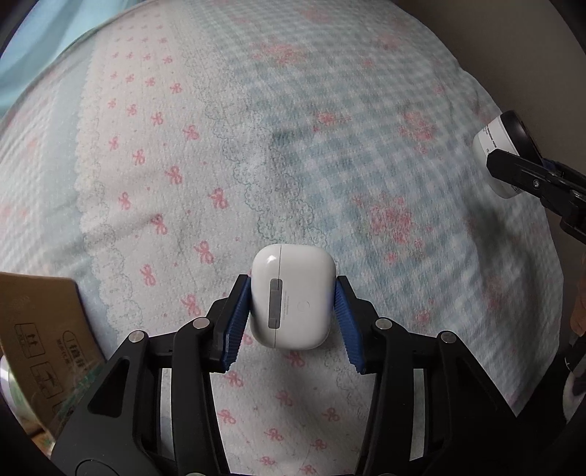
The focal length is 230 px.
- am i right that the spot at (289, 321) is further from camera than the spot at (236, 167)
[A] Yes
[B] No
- B
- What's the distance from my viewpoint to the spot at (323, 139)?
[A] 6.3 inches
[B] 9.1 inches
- A
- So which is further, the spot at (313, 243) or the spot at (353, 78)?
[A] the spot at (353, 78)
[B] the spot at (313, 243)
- A
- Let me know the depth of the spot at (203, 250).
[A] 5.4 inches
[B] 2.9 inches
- A
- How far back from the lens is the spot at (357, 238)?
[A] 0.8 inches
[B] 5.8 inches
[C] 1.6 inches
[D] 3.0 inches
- B
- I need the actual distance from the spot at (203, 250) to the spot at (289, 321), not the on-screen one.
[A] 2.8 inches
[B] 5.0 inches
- A
